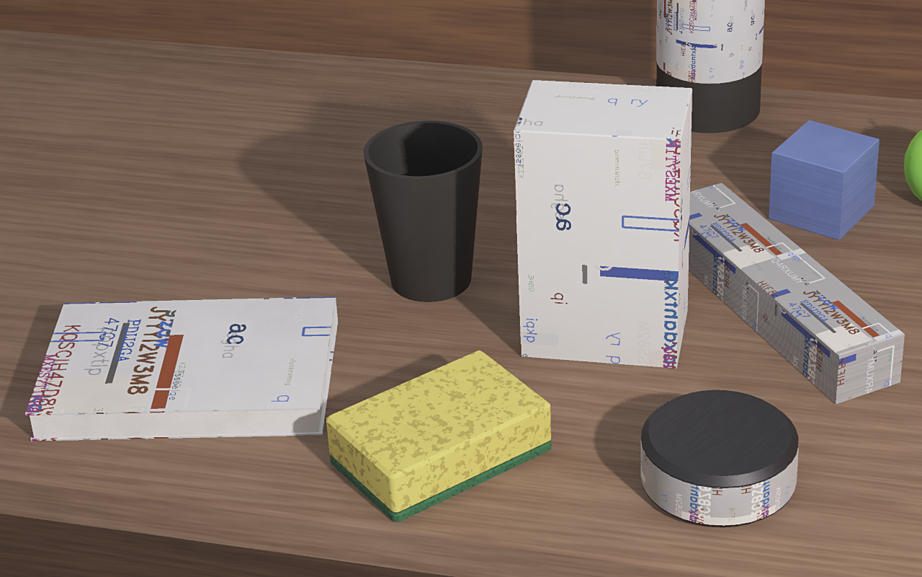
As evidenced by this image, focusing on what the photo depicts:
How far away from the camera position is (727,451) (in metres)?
1.058

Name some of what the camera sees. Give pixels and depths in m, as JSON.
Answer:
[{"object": "sponge", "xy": [439, 435], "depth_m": 1.086}, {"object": "box", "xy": [791, 298], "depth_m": 1.178}]

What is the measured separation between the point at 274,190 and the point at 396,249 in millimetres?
177

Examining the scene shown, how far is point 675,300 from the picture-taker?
1.157 meters

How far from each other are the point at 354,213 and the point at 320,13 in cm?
41.1

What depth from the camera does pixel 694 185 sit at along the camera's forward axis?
1.365m

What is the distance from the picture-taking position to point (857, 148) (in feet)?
4.243

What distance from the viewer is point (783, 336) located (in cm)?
118.2

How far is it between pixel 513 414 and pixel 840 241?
31.2 cm

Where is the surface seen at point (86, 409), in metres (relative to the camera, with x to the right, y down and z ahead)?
(-0.216, 0.070, 1.144)

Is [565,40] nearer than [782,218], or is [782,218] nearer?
[782,218]

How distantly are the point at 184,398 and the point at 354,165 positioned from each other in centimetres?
31.4

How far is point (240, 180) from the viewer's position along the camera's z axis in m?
1.399

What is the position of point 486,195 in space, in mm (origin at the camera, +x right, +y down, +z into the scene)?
(18, -64, 1367)

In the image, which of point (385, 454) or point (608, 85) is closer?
point (385, 454)

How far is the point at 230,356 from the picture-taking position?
1.182 metres

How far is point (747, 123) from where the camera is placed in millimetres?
1433

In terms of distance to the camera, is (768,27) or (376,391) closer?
(376,391)
